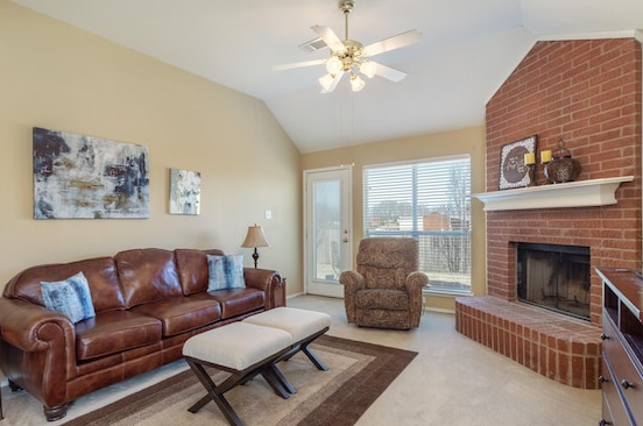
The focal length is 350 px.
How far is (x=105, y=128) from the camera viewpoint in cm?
327

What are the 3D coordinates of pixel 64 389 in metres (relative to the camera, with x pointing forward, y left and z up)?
(2.09, 1.59, -1.09)

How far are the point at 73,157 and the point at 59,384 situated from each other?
1.87 metres

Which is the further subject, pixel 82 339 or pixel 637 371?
pixel 82 339

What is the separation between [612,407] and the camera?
1.74 meters

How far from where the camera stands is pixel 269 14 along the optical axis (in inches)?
116

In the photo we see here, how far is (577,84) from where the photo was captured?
10.3 ft

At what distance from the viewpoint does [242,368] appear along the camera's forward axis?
199 cm

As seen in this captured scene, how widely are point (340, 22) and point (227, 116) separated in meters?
2.07

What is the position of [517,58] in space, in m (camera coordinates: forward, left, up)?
(3.71, -1.96, 1.55)

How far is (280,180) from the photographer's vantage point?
18.1ft

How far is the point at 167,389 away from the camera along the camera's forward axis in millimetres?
2487

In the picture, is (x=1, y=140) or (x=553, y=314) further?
(x=553, y=314)

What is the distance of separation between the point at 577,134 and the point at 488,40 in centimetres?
123

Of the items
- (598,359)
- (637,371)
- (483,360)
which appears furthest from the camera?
(483,360)

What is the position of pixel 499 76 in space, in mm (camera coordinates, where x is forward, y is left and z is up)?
(3945, -1895, 1468)

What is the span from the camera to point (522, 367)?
296 centimetres

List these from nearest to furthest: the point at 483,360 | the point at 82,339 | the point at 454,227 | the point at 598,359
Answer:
the point at 82,339
the point at 598,359
the point at 483,360
the point at 454,227

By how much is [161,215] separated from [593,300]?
4.07 meters

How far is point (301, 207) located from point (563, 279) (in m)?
3.67

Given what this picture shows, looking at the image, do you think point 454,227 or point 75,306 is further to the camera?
point 454,227

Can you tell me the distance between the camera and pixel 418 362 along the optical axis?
3044 millimetres

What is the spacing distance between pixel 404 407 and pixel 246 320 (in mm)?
1233
